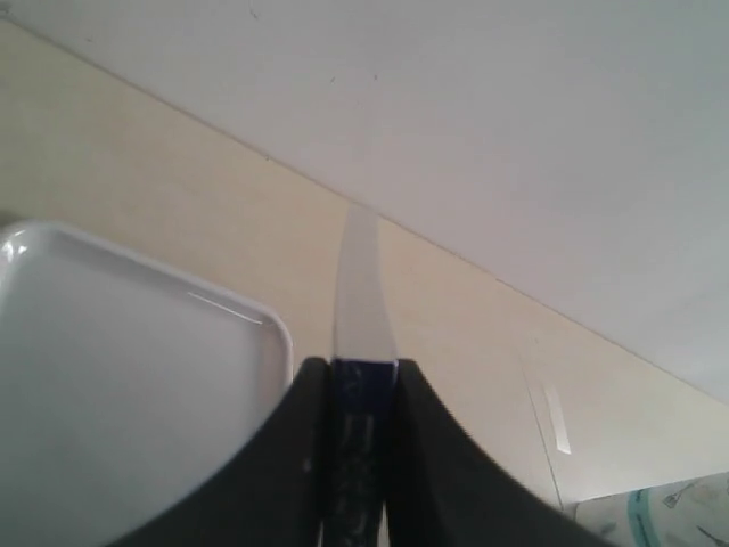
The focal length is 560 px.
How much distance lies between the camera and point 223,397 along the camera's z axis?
0.34 m

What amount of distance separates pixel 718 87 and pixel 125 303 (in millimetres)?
481

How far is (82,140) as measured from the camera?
36.2 cm

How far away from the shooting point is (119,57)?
1.310 ft

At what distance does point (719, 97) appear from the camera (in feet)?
1.56

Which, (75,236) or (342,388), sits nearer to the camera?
(342,388)

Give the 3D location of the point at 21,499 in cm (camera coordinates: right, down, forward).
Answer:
(-14.8, 10.8, 24.5)

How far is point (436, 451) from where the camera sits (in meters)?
0.08

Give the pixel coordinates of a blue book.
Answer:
[362,286]

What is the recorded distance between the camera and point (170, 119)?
1.409 feet

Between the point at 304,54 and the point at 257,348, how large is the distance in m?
0.21

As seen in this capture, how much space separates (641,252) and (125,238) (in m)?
0.57

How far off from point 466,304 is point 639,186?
0.21m

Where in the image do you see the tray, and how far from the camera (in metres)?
(115,377), 0.301 metres

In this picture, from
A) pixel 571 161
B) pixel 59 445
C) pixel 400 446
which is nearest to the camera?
pixel 400 446

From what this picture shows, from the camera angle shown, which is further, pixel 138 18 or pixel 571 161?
pixel 571 161

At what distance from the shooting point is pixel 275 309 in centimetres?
41.0

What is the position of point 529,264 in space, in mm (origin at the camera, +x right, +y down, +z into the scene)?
(199, 18, 673)

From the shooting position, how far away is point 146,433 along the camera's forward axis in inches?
11.75
